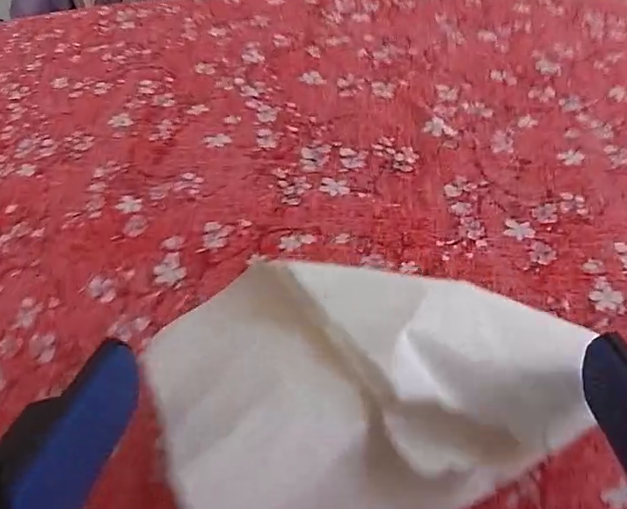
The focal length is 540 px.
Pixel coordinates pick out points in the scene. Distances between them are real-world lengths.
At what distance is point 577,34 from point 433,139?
5.05 inches

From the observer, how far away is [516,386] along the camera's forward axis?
11.9 centimetres

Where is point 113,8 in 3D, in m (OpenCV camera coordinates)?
(-0.142, -0.164, 0.326)

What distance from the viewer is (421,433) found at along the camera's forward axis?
0.12m

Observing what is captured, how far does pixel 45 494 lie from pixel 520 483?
114 millimetres

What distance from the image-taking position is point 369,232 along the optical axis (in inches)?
7.32

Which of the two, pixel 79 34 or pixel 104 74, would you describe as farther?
pixel 79 34

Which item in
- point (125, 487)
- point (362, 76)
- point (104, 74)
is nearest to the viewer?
point (125, 487)

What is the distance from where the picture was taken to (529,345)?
0.405ft

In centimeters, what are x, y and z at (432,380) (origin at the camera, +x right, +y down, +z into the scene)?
(2.7, 3.0, 12.2)

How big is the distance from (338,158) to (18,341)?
14.0 centimetres

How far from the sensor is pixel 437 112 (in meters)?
0.22

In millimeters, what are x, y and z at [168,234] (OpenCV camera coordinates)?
(-53, -7, 195)

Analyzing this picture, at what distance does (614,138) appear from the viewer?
20.3 cm

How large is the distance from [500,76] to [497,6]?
7.4 cm

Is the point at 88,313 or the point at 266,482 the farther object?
the point at 88,313

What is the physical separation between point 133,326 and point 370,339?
8.6 centimetres

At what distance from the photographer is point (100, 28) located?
30.9 cm

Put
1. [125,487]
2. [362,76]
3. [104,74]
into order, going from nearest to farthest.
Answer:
[125,487] → [362,76] → [104,74]

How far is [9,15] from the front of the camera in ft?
3.49

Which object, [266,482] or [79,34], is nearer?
[266,482]

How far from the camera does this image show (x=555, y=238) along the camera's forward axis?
0.574 feet

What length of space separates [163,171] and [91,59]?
0.409ft
